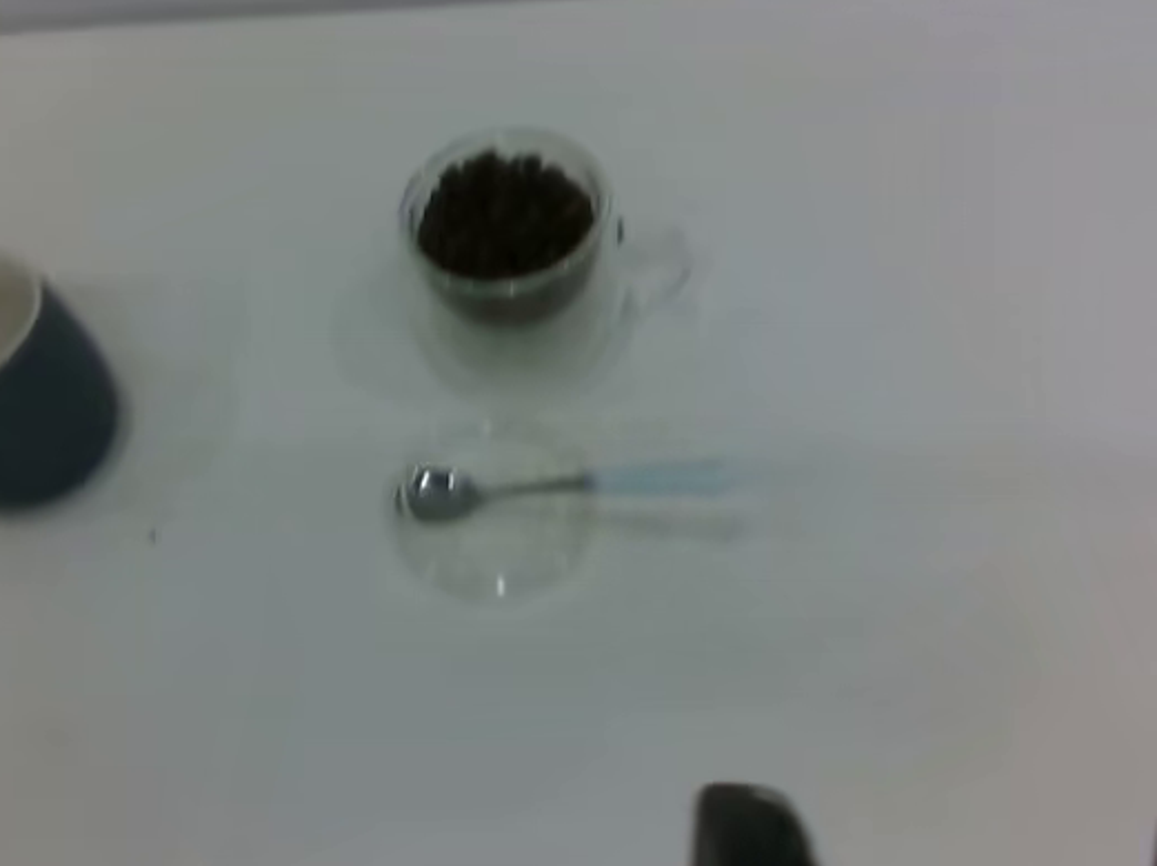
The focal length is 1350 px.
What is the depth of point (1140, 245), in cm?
58.2
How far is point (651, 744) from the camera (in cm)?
50.4
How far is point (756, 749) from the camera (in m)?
0.50
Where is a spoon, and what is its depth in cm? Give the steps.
Position in the image: (434, 496)
Opposite edges: (396, 494), (727, 489)
Size in pixels = sqrt((727 - 396)**2 + (494 - 489)**2) = 331 px
Physical size ~ 13.7 cm
Depth = focal length * physical size / size in pixels = 1350 * 13.7 / 331 = 55.9 cm
